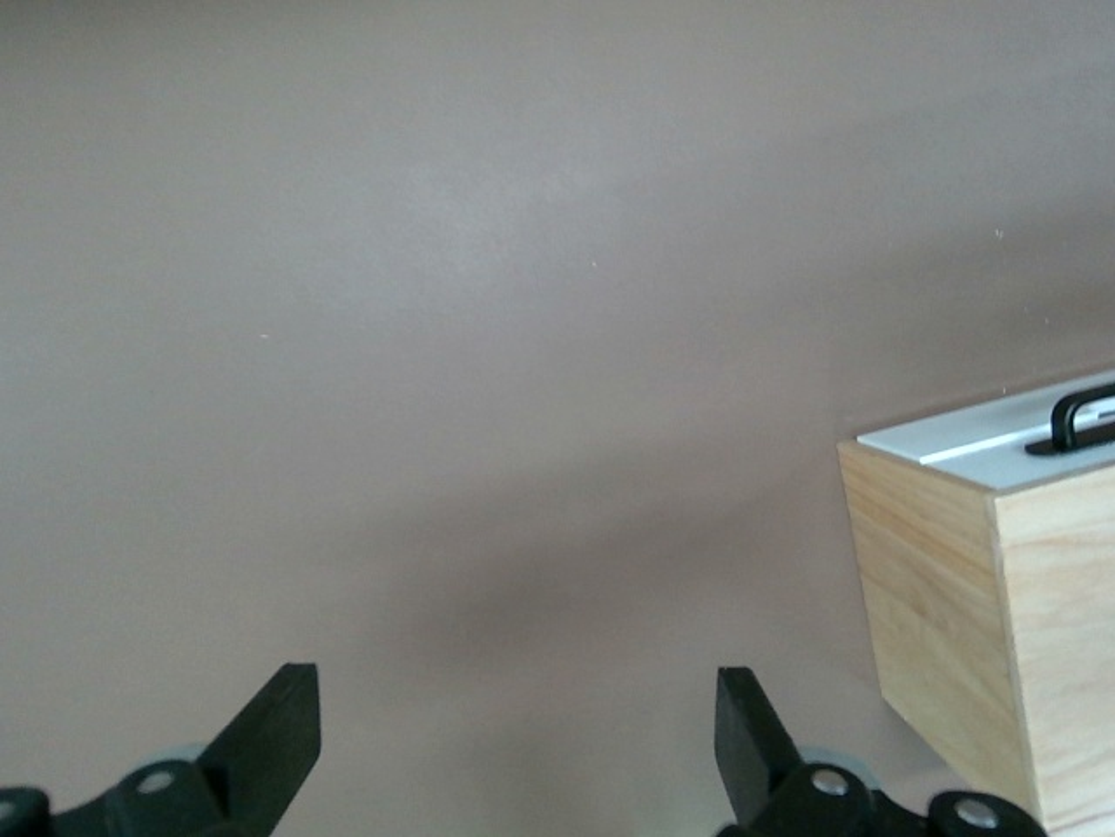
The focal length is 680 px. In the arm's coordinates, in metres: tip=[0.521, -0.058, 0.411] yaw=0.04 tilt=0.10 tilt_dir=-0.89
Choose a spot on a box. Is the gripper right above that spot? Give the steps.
Box: at (1027, 646)
Spot straight below the gripper: (519, 417)
Gap right in the image ≈ 0.305 m
Gap up in the image ≈ -0.121 m
Image right, in the arm's axes = (cos(yaw), sin(yaw)) = (cos(0.04), sin(0.04)) = (0.999, 0.040)
Image up, in the arm's axes = (-sin(yaw), cos(yaw)) = (-0.040, 0.999)
Move = gap right × image right + gap up × image up = 0.305 × (0.999, 0.040) + (-0.121) × (-0.040, 0.999) = (0.310, -0.109) m
Goal = tip + move = (0.521, -0.058) + (0.310, -0.109) = (0.831, -0.167) m
Distance to move = √(0.310² + (-0.109)²) = 0.329 m
Lined up (within 0.02 m)? 0.329 ≥ 0.02, so no
